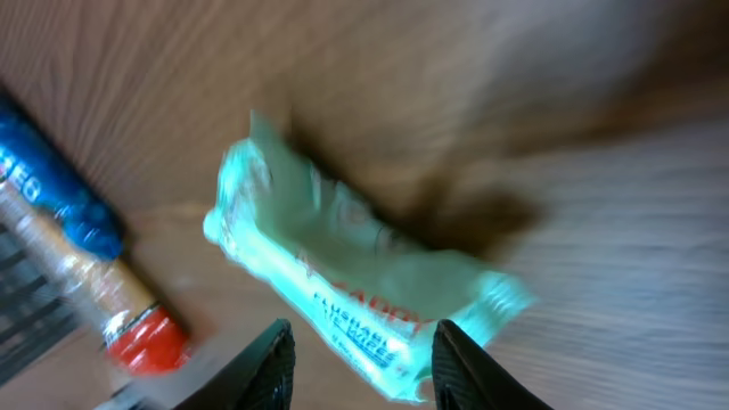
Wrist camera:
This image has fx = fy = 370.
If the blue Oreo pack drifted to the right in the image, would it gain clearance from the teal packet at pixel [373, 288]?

no

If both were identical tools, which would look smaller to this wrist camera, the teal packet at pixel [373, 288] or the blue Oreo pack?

the blue Oreo pack

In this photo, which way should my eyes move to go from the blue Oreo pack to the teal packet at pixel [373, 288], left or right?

right

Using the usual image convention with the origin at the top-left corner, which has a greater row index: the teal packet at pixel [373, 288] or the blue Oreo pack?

the teal packet

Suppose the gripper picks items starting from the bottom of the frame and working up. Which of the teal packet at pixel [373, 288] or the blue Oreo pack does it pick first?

the teal packet

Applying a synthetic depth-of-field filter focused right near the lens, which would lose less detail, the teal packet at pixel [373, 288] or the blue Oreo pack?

the teal packet

